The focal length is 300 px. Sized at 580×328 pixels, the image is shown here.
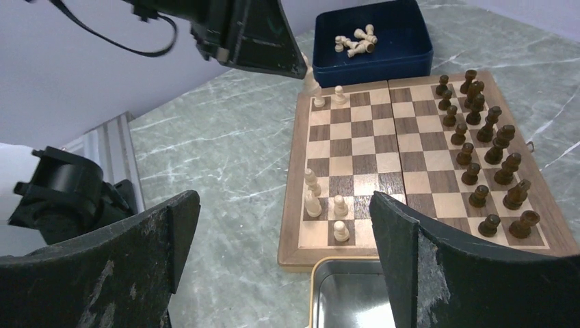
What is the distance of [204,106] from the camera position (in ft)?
1.872

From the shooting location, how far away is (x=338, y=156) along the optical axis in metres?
0.394

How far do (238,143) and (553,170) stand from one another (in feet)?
1.386

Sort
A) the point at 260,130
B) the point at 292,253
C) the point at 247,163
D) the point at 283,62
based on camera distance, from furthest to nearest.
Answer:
the point at 260,130 → the point at 247,163 → the point at 292,253 → the point at 283,62

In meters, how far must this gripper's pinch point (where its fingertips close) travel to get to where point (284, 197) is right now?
0.256

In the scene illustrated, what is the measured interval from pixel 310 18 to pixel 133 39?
36.6 centimetres

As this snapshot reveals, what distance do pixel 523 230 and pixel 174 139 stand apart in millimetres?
512

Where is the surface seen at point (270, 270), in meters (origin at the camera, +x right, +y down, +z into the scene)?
(-0.029, 0.126, 0.346)

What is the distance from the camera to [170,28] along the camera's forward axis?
21.56 inches

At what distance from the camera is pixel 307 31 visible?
2.216ft

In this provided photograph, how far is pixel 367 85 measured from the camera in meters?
0.464

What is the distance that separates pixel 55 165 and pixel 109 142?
0.881 ft

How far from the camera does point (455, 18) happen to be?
0.567 metres

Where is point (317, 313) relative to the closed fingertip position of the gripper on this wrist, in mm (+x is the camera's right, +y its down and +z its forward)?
(27, 130, 142)

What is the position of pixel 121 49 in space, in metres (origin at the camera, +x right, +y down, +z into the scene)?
(-0.316, -0.205, 0.533)

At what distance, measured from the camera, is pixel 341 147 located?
401mm

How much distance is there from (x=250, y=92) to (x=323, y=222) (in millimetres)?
321

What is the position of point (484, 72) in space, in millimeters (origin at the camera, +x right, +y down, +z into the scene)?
(276, -131, 428)

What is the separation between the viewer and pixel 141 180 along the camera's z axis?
1.584 feet

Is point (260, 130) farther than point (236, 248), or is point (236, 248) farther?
point (260, 130)

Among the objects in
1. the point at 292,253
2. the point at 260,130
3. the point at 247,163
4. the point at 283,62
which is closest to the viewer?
the point at 283,62

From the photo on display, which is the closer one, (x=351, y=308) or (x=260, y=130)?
(x=351, y=308)

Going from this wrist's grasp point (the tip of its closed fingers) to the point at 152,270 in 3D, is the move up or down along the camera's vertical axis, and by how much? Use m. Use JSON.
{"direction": "down", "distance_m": 0.019}

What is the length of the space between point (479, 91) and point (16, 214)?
534 mm

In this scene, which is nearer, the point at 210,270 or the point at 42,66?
the point at 210,270

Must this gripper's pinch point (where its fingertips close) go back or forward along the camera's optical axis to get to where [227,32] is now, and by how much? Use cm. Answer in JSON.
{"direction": "forward", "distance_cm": 6.2}

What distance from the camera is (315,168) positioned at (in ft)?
1.280
